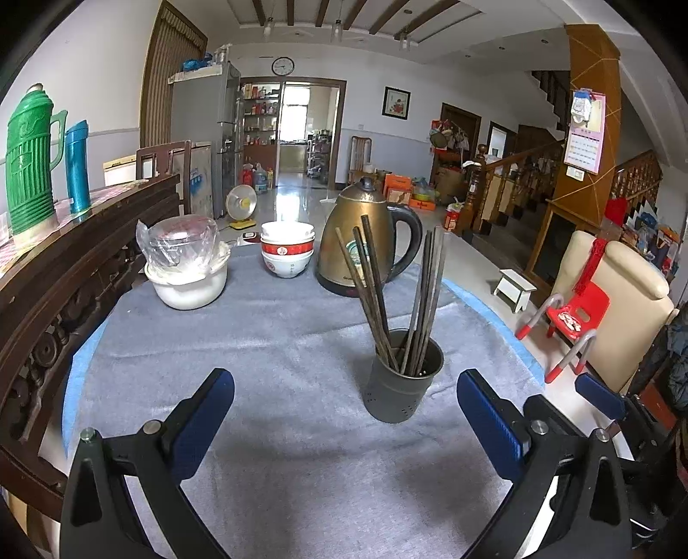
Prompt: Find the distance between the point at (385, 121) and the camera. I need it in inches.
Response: approximately 148.2 inches

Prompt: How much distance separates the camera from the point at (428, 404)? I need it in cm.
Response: approximately 33.0 centimetres

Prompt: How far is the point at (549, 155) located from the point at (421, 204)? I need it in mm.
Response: approximately 2248 millimetres

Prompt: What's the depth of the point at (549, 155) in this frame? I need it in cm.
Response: approximately 237.8 centimetres

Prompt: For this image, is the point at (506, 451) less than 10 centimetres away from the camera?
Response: yes

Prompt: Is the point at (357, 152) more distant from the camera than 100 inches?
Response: yes

